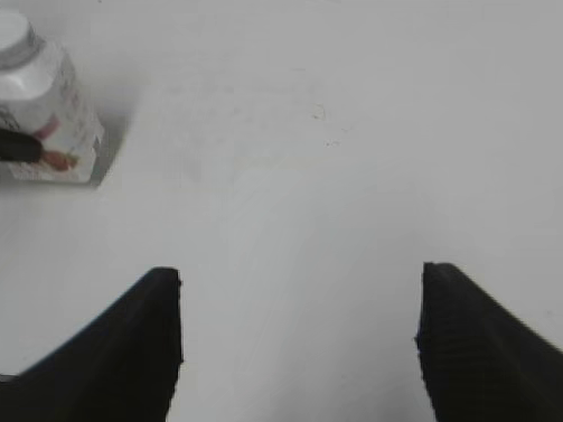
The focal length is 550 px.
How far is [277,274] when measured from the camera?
0.38 m

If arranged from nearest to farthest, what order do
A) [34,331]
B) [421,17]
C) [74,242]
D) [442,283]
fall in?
1. [442,283]
2. [34,331]
3. [74,242]
4. [421,17]

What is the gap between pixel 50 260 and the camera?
15.51 inches

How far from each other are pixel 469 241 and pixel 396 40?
22.9cm

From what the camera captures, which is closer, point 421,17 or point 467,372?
point 467,372

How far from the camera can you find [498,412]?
3.17 inches

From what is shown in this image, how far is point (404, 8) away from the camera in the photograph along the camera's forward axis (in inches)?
21.65

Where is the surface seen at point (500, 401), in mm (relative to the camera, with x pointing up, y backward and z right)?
(-27, -80, 32)

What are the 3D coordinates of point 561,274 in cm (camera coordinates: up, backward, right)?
(-4.4, -37.4, 19.3)

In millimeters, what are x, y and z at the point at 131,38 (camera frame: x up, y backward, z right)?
(166, -532, -144)

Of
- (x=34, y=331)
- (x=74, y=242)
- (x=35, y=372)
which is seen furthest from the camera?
(x=74, y=242)

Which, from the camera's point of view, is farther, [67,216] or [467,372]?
[67,216]

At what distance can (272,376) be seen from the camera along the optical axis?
341mm

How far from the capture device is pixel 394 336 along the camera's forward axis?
353 millimetres

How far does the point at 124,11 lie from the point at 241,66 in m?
0.14

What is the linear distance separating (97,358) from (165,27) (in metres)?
0.51

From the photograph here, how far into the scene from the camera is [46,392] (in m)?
0.08

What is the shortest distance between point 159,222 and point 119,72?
17.6cm

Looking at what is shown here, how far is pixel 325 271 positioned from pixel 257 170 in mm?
104

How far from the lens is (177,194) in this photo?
424 mm

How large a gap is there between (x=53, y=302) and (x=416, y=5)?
435 mm

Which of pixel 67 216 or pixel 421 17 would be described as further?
pixel 421 17

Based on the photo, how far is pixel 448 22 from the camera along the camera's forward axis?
536 mm
